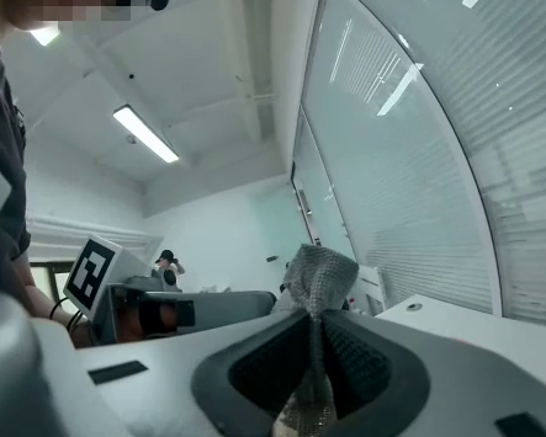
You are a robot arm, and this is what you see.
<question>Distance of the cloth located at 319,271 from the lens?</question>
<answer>110 mm</answer>
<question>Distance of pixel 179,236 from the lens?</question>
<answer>3375 mm</answer>
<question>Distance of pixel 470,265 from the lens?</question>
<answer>366 mm</answer>
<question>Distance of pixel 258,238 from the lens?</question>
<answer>3248 mm</answer>
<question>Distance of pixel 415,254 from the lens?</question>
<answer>636 mm</answer>
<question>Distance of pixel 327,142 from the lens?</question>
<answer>1280 mm</answer>
